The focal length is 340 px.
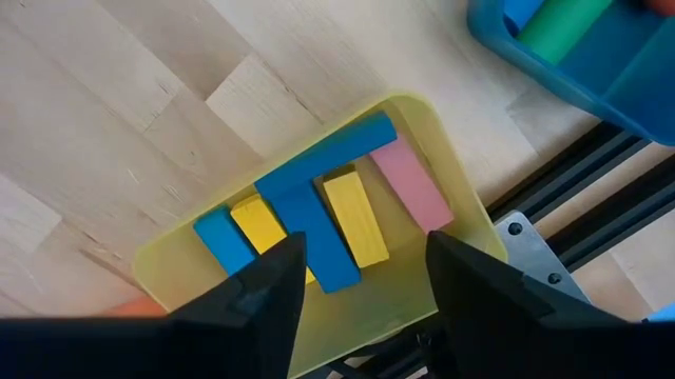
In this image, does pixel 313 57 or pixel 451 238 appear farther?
pixel 313 57

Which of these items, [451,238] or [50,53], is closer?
[451,238]

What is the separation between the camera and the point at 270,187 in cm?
21.2

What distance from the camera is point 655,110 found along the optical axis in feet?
0.598

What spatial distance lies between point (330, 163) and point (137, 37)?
140 millimetres

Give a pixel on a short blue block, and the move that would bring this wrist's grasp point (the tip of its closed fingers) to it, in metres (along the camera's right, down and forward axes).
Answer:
(225,237), offset (-0.088, 0.017, 0.132)

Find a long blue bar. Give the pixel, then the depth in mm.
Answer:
(315, 167), 206 mm

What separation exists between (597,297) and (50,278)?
17.55 inches

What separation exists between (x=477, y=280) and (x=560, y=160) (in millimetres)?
200

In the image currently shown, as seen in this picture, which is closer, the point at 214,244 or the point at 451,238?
the point at 451,238

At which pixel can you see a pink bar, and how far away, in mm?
[410, 184], 226 mm

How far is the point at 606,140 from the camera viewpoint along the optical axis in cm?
21.5

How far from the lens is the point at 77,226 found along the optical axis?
0.254 m

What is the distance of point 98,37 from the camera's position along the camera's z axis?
20.5 cm

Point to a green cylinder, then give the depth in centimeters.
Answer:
(565, 24), 17.9 centimeters

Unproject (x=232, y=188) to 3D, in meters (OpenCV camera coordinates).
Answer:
(-0.073, 0.001, 0.244)

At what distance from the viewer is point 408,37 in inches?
8.17

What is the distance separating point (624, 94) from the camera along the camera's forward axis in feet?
0.682

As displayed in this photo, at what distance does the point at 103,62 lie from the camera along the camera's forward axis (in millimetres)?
211

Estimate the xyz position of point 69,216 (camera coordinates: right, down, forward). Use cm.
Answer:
(-19.7, 2.2, 25.1)

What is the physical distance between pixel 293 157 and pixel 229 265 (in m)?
0.103
